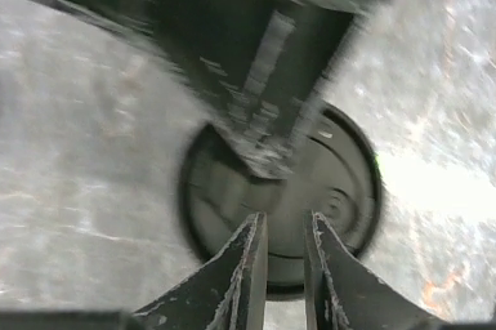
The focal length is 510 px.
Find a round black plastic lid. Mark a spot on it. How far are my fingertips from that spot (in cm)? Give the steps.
Where the fingertips would meet: pixel (284, 225), depth ≈ 14.9 cm
Round black plastic lid: pixel (335, 182), depth ≈ 19.8 cm
Ahead = object depth − fingertip depth = 19.8 − 14.9 = 4.9 cm
Right of the fingertips ≈ 2.0 cm
Down from the fingertips ≈ -1.1 cm
Distance = √(ahead² + right² + down²) = √(4.9² + 2.0² + (-1.1)²) = 5.4 cm
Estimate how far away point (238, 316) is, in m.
0.078
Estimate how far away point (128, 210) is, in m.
0.303
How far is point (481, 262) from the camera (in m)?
0.301
